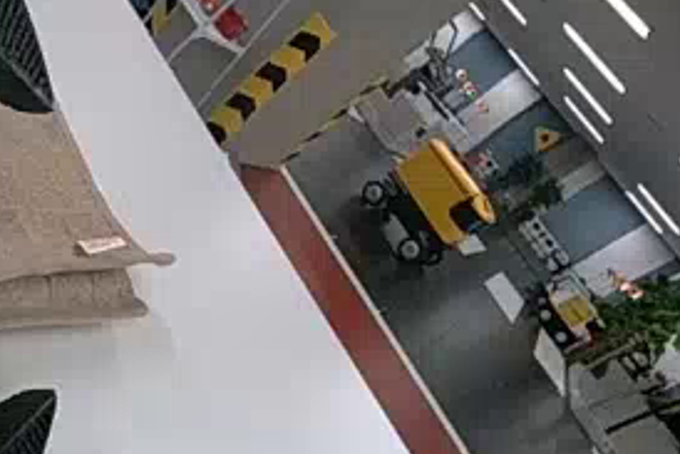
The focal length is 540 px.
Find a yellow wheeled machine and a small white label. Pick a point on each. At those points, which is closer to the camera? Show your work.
Yellow wheeled machine: at (430, 199), depth ≈ 398.3 cm
Small white label: at (98, 244), depth ≈ 33.2 cm
Compare the depths: 33.2 < 398.3
Closer: small white label
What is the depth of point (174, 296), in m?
0.382
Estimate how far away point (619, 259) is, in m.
10.614
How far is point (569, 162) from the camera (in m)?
10.879
